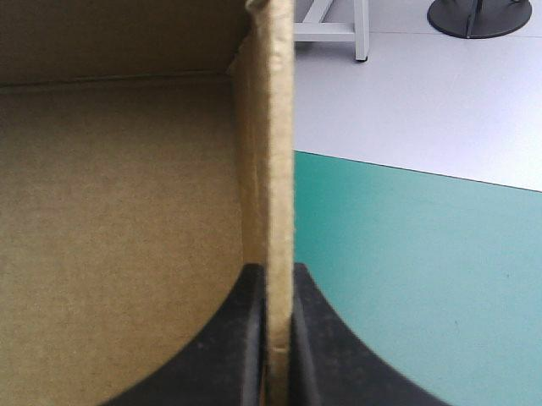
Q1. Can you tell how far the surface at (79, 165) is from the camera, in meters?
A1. 0.217

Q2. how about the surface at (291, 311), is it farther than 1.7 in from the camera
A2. yes

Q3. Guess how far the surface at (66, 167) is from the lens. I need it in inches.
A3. 8.5

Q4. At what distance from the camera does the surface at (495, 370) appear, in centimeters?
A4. 45.4

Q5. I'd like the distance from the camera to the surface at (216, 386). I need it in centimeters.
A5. 6.3

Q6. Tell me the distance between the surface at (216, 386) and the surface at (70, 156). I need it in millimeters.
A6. 186

